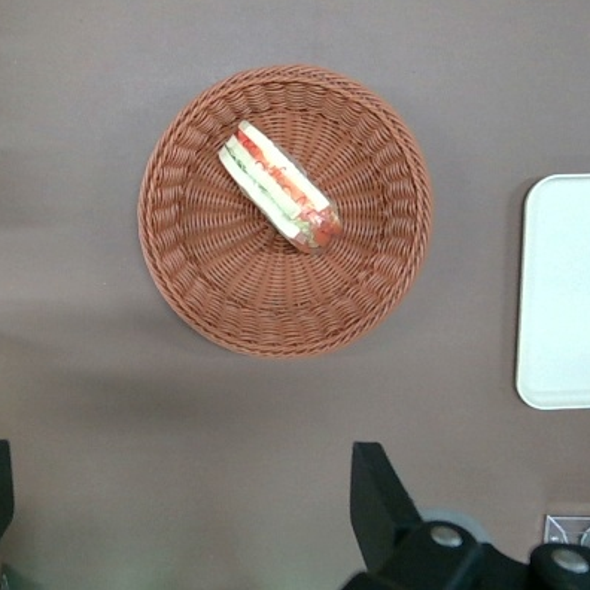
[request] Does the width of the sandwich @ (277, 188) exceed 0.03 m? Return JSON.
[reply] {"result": true}
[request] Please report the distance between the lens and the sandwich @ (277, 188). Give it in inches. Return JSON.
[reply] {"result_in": 20.7}
